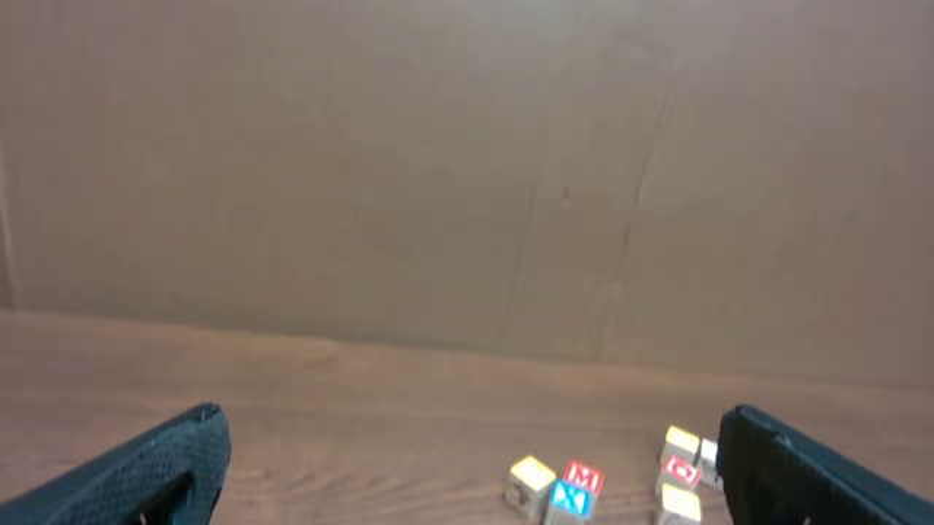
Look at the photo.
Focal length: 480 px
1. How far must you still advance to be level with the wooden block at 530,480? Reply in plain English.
Measured along the approach axis, the fingertips are short of the wooden block at 530,480 by 0.202 m.
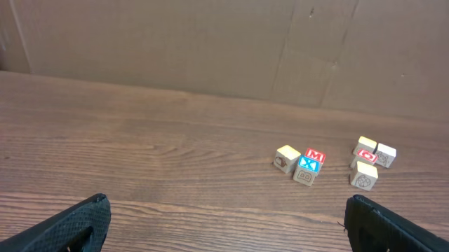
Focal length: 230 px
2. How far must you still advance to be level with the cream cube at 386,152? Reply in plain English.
Measured along the approach axis, the fingertips are short of the cream cube at 386,152 by 0.283 m.
